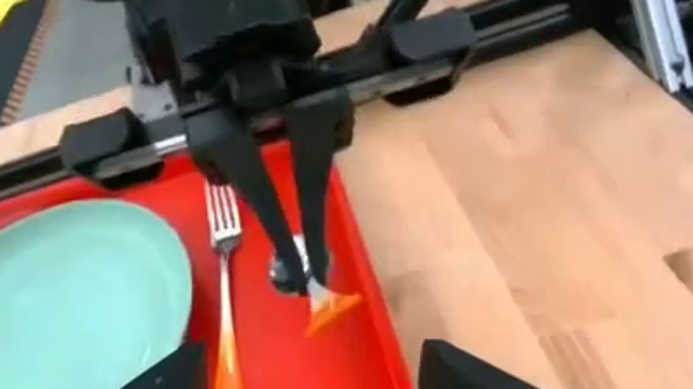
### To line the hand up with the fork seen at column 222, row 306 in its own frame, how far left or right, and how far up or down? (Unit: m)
In the tool frame, pointing the fingers straight at the fork seen at column 222, row 306 calls for a shift of 0.043 m left and 0.112 m down.

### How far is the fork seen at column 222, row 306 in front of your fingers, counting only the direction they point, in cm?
Only counting the approach direction, the fork seen at column 222, row 306 is forward of the fingertip plane by 28.1 cm.

